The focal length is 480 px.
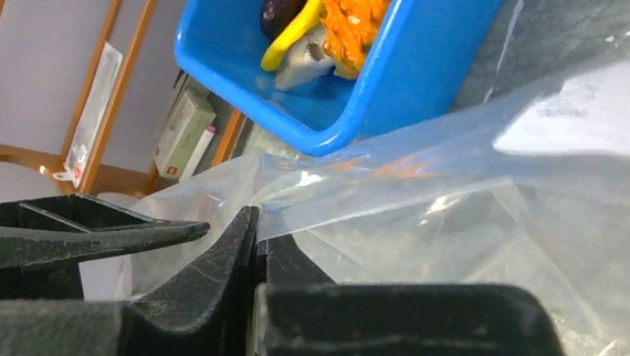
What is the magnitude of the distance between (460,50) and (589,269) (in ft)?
0.556

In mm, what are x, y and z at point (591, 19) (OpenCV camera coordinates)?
(185, -107, 330)

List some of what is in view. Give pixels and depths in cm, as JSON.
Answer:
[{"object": "zip-top bag", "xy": [510, 195], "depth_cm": 35.2}, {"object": "food", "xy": [352, 1], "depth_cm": 35.1}]

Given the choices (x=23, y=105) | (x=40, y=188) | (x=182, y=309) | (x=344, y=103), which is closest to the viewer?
(x=182, y=309)

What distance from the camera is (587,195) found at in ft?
1.053

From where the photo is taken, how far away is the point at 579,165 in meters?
0.327

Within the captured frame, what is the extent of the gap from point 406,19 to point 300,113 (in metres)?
0.175

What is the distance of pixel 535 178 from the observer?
1.128ft

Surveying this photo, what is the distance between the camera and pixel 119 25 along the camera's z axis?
574mm

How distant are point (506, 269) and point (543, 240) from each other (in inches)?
1.22

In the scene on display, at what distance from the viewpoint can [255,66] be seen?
541 millimetres

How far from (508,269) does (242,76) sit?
0.305m

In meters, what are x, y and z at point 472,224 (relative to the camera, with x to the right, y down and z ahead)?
(0.115, 0.034, 0.362)

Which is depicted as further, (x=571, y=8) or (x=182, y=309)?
(x=571, y=8)

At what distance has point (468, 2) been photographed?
13.19 inches

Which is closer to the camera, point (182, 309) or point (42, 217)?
point (182, 309)

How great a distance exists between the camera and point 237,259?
10.4cm

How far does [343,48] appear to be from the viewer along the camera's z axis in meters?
0.365
